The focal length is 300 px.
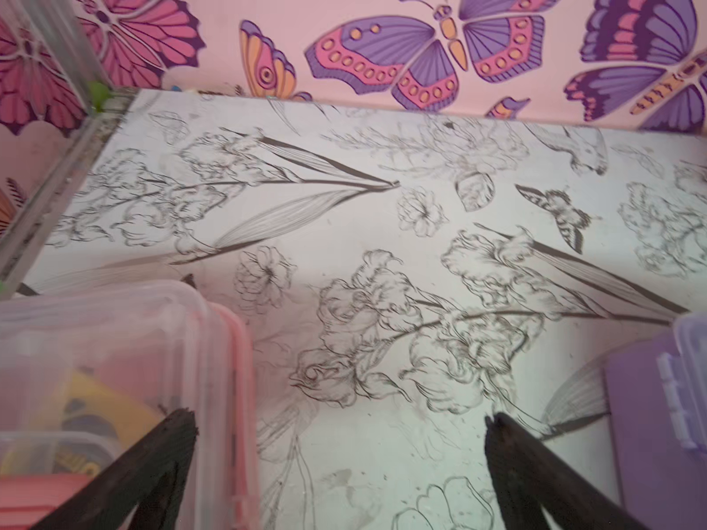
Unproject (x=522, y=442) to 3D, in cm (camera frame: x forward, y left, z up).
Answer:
(8.4, -4.6, -4.6)

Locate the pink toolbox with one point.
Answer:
[68, 368]

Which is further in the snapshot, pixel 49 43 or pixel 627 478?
pixel 49 43

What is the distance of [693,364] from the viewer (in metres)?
0.190

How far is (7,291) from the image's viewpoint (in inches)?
9.52

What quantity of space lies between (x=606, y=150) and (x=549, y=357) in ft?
1.043

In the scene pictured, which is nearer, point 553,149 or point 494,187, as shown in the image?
point 494,187

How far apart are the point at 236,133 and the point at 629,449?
455mm

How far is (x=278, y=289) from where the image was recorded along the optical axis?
0.263m

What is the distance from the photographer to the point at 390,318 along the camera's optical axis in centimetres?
26.1

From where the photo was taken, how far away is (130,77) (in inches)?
15.75

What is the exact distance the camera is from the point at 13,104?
0.309m

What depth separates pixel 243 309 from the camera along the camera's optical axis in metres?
0.251

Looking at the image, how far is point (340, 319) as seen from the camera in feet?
0.841

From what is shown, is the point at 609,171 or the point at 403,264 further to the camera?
the point at 609,171

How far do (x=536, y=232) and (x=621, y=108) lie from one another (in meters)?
0.295

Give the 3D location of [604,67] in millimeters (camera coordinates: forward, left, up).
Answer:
(405, -334, 247)

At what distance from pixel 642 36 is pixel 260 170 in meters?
0.495
